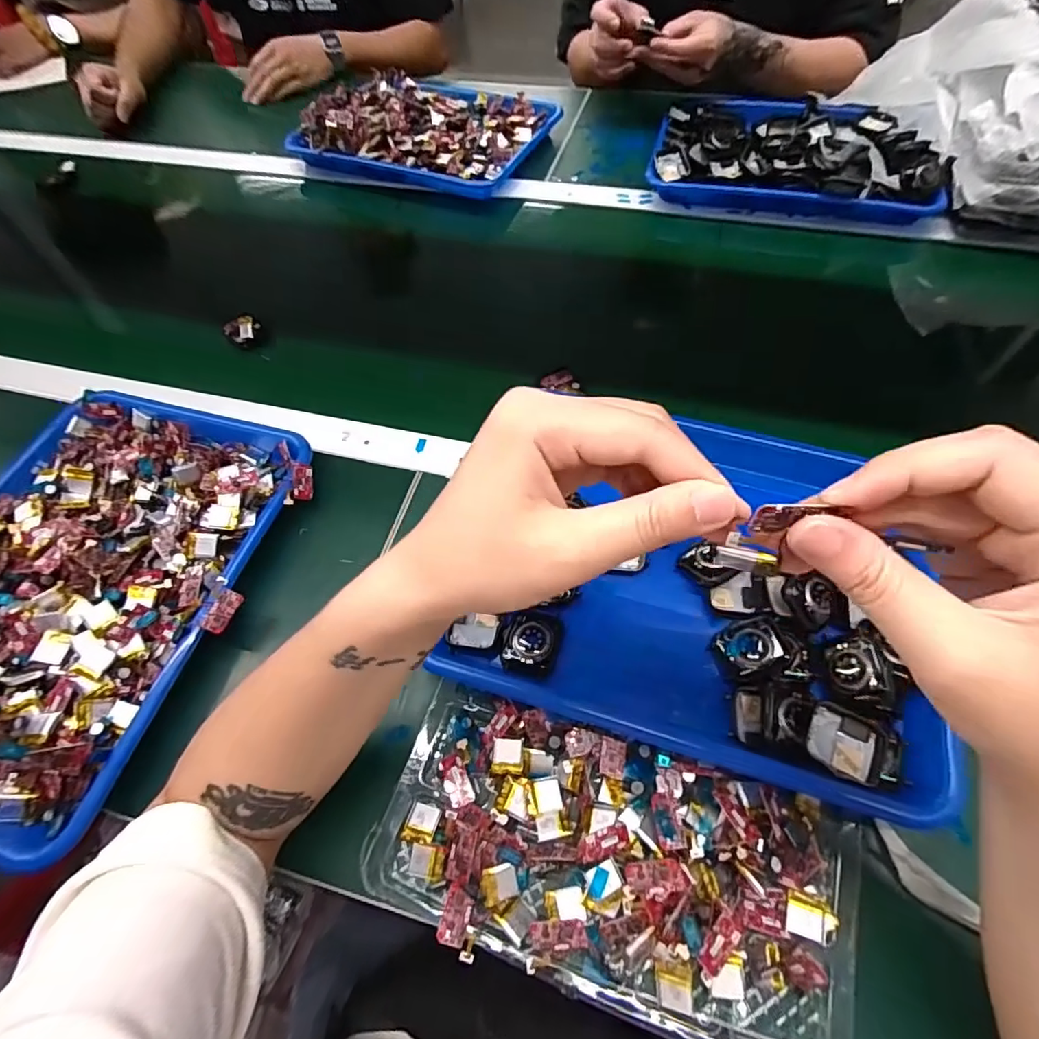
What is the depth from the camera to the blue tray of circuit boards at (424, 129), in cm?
74.7
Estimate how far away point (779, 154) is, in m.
0.635
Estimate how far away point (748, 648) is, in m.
0.338
